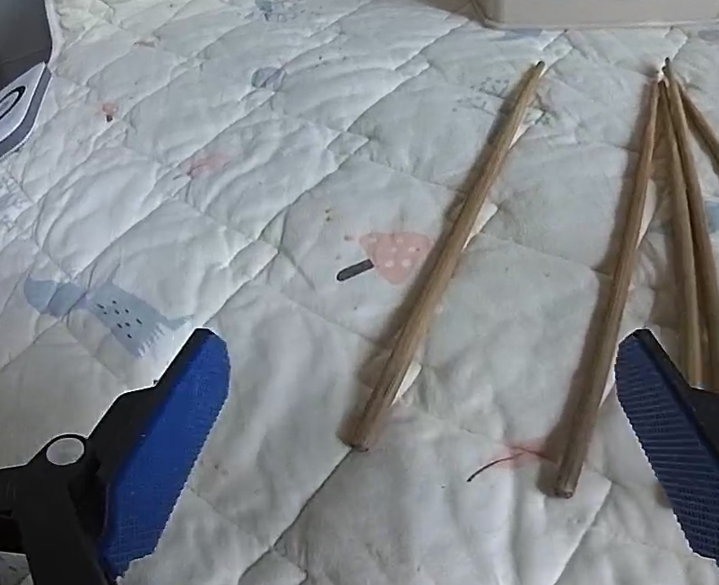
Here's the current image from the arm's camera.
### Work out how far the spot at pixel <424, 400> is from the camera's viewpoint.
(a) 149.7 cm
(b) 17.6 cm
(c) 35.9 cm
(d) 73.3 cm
b

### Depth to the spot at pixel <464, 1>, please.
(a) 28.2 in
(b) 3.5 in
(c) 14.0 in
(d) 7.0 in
c

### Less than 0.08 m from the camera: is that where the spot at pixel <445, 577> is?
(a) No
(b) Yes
a

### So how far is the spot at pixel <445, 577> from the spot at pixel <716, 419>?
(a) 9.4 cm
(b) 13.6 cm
a

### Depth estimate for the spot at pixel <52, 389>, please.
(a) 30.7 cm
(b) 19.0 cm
b

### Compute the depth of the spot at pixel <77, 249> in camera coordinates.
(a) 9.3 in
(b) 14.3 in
a

